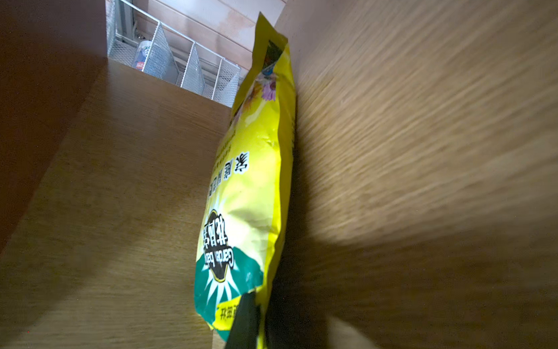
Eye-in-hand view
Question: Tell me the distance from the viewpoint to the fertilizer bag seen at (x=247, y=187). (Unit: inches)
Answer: Maybe 4.3 in.

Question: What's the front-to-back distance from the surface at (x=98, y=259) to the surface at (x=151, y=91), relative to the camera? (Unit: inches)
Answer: About 3.0 in further away.

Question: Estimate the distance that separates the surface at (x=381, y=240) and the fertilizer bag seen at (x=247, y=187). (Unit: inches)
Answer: The distance is about 2.4 in.

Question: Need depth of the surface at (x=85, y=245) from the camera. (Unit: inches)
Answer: Roughly 5.9 in.

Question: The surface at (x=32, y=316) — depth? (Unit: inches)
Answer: Its depth is about 4.8 in.

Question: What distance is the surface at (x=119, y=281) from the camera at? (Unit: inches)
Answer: It's 5.9 in away.

